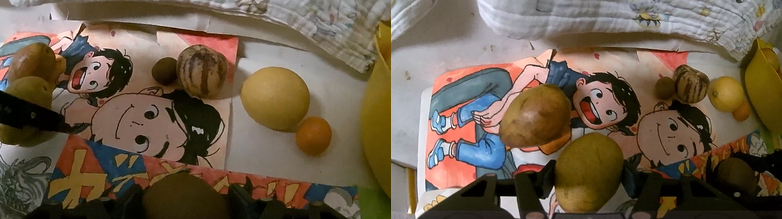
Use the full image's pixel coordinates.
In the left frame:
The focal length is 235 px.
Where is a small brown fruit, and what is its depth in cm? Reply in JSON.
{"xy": [164, 69], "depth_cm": 23.0}
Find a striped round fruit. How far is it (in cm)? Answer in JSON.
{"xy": [202, 70], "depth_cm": 19.4}
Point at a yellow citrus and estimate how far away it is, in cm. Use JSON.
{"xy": [276, 98], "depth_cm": 18.1}
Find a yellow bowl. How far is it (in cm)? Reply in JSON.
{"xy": [385, 143], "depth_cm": 13.8}
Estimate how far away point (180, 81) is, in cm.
21.3
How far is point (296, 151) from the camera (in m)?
0.197
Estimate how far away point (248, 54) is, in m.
0.260
